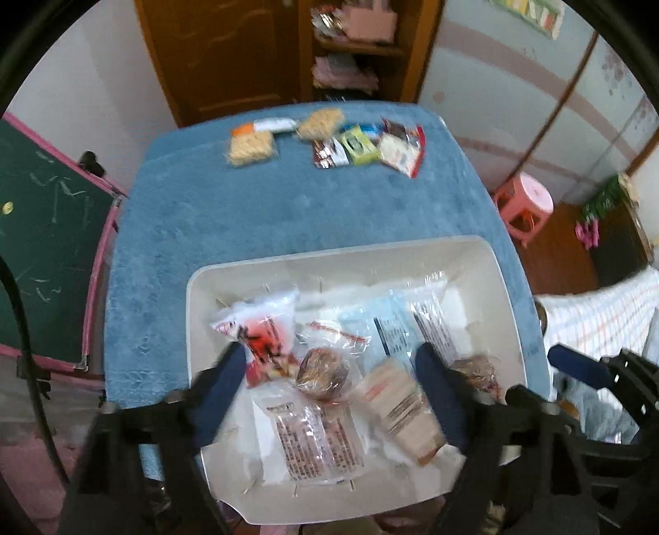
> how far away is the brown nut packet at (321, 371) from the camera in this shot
That's 22.7 cm.
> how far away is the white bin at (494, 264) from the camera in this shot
That's 23.0 cm.
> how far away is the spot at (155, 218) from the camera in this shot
That's 33.9 cm.
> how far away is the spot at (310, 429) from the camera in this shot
That's 21.2 cm.
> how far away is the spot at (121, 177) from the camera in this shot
That's 82.6 cm.
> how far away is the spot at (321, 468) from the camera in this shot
That's 19.5 cm.
